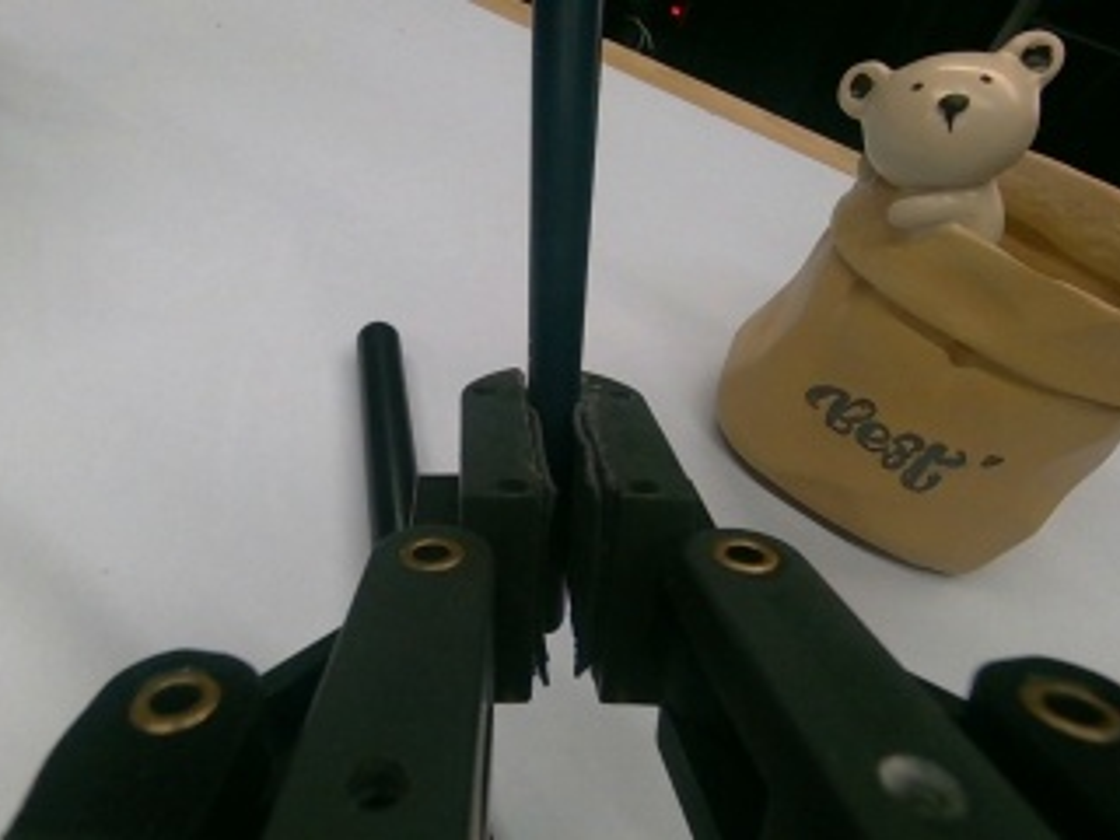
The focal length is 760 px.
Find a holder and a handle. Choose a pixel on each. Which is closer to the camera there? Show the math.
Holder: pixel (971, 411), depth ≈ 15.1 cm
Handle: pixel (561, 211), depth ≈ 7.5 cm
Comparison: 7.5 < 15.1
Answer: handle
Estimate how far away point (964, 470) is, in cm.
15.8
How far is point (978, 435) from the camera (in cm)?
15.3
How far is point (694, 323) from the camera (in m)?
0.244
